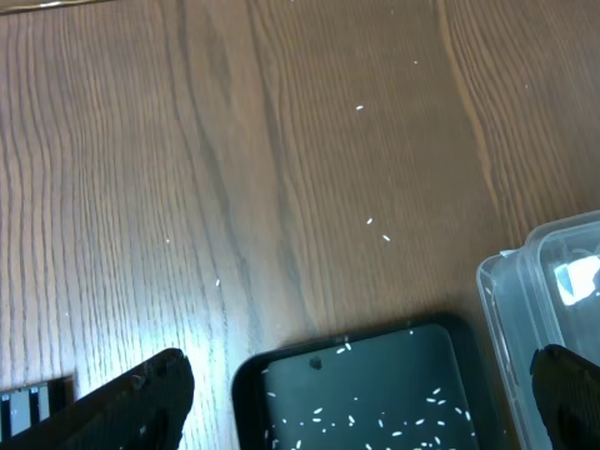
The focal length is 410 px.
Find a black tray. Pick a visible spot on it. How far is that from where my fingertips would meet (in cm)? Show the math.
Where the fingertips would meet: pixel (355, 369), depth ≈ 9.5 cm
Black tray: pixel (335, 393), depth ≈ 32.7 cm
Ahead = object depth - fingertip depth = 32.7 - 9.5 = 23.2 cm
Right of the fingertips ≈ -1.8 cm
Down from the fingertips ≈ 10.1 cm
Distance = √(ahead² + right² + down²) = √(23.2² + (-1.8)² + 10.1²) = 25.4 cm
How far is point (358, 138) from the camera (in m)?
0.378
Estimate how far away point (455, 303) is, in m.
0.351
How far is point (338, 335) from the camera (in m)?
0.337
